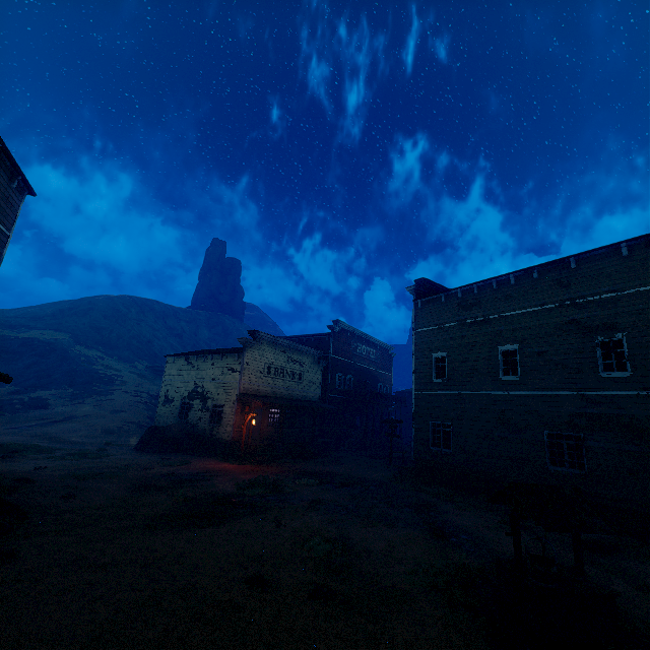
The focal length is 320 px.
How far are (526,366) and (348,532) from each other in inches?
454

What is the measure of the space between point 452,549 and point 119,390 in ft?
136

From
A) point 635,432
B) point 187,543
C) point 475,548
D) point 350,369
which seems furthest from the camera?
point 350,369

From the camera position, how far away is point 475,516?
12539 millimetres

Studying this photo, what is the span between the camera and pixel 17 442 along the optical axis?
2081 centimetres

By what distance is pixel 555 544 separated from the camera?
10.1m

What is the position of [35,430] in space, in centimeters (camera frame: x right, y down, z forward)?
(-2321, 841, 2602)

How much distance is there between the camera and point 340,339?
3519 centimetres

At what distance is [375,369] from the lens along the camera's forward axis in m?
41.5

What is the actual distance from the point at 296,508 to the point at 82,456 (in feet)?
45.4

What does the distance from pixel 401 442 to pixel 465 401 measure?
24087mm

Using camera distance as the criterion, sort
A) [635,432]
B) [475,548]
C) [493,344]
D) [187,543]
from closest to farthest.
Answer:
[187,543]
[475,548]
[635,432]
[493,344]

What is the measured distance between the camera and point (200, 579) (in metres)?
6.46

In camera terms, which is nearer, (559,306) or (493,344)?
(559,306)

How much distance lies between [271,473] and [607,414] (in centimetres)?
1546

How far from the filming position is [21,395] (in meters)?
36.1

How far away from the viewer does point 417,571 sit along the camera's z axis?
297 inches

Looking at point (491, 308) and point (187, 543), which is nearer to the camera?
point (187, 543)

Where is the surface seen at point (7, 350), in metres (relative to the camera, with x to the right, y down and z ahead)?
(-41.08, 3.35, 42.06)

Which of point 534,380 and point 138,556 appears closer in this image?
point 138,556

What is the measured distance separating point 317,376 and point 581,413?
2085cm

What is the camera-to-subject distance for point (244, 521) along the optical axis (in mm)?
9859

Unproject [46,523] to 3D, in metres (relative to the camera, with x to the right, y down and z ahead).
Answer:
(-7.37, 5.25, 8.59)
